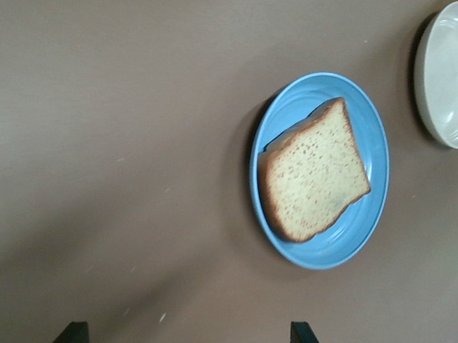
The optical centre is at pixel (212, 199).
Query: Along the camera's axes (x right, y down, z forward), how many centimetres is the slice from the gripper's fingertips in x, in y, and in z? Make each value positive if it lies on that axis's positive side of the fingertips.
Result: 11.0, -8.9, 17.0
